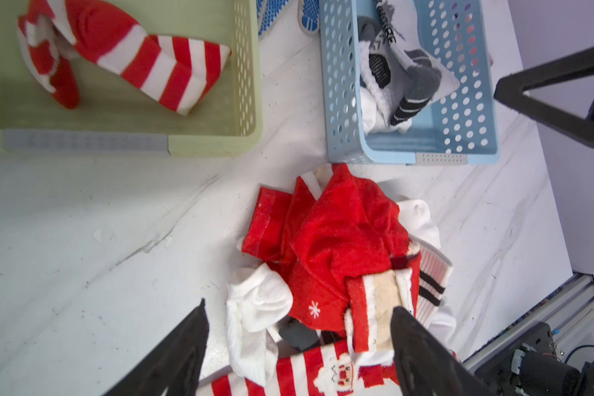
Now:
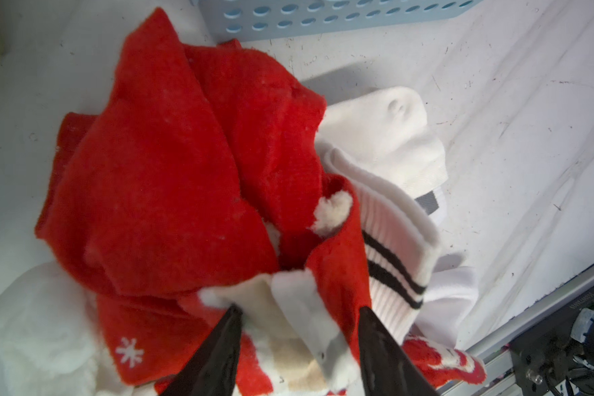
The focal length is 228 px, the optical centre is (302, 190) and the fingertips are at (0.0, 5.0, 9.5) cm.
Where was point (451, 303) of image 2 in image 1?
[441, 327]
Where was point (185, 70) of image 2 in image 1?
[357, 189]
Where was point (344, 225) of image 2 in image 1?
[418, 257]
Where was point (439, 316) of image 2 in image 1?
[436, 334]
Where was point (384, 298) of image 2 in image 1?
[419, 302]
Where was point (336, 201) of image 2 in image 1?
[415, 246]
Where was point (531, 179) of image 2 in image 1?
[477, 256]
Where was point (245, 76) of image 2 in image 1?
[372, 192]
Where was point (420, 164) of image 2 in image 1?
[429, 237]
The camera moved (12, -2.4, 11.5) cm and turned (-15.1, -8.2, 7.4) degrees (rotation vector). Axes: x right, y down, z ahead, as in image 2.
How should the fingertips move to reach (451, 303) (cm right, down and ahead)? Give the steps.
Same point in image 1: (441, 327)
Lens distortion: small, but non-square pixels can throw off triangulation
Estimated depth ≈ 18.3 cm
Right of the camera ≈ 12.0 cm
Down from the camera ≈ 8.5 cm
From the fingertips = (right, down, depth) − fingertips = (12.0, 8.5, 18.3) − (0.0, 5.0, 9.5) = (12.0, 3.5, 8.8) cm
If I closed now, would that point be between the fingertips? no
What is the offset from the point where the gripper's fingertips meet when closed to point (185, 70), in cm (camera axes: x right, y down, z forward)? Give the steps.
Same point in image 1: (357, 189)
Lens distortion: small
Without the rotation = (357, 189) rotated by (15.1, 8.2, -7.4) degrees = (392, 116)
Shift in x = 392 − 185 = 207 px
Pixels from centre = 392 − 302 = 90 px
Depth = (focal length × move right − pixels from centre × move ahead) / shift = (228 × 12 − 90 × 11.5) / 207 = (2736 − 1035) / 207 = 1701 / 207 = 8.2 cm
Right of the camera ≈ -4.2 cm
Down from the camera ≈ -4.0 cm
From the fingertips = (right, down, depth) − fingertips = (-4.2, -4.0, 8.2) − (0.0, 5.0, 9.5) = (-4.2, -9.0, -1.3) cm
If I closed now, would that point be between the fingertips? no
